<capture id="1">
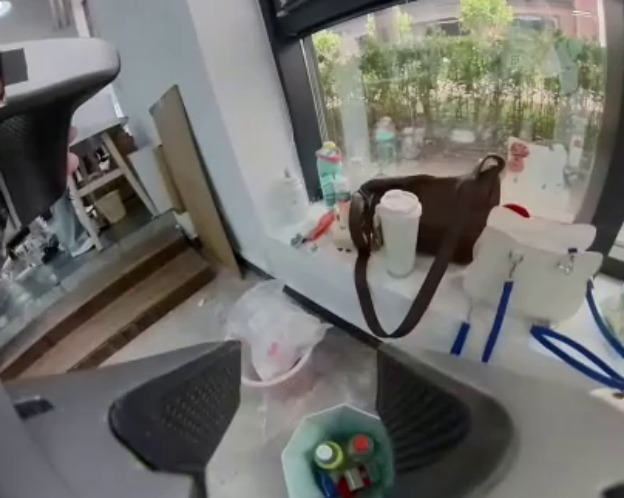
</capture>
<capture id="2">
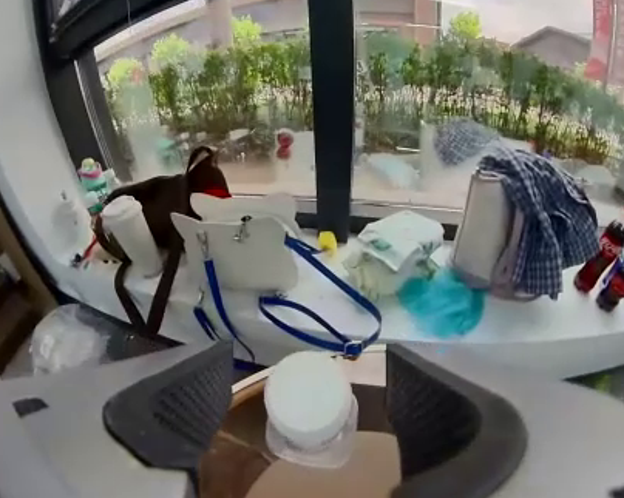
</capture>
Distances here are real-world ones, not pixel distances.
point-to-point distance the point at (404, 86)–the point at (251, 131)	49 centimeters.
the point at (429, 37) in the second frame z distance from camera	39 centimeters.
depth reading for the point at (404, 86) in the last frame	50 centimeters.
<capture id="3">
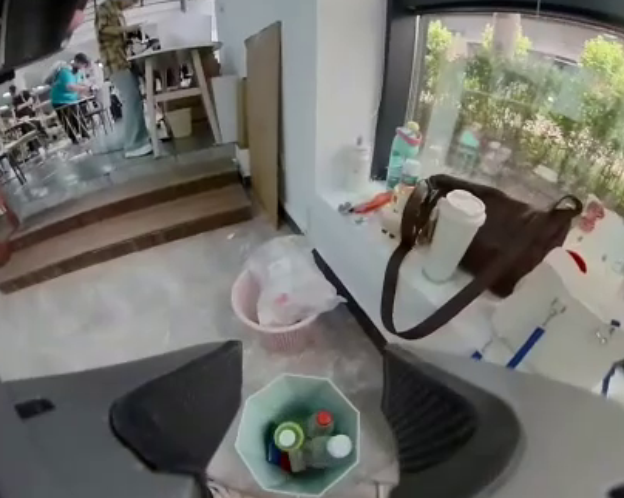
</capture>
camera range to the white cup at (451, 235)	41 centimeters.
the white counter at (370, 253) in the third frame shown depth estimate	62 centimeters.
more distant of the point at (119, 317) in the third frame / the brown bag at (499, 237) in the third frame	The point at (119, 317) in the third frame.
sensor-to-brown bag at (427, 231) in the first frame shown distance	51 centimeters.
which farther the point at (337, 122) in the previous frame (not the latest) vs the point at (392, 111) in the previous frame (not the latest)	The point at (392, 111) in the previous frame (not the latest).
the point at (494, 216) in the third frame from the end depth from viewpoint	35 centimeters.
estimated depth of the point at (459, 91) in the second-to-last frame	46 centimeters.
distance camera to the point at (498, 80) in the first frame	44 centimeters.
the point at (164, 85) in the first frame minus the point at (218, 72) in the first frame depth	22 centimeters.
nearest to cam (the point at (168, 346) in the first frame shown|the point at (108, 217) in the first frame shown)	The point at (168, 346) in the first frame shown.
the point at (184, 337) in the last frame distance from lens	77 centimeters.
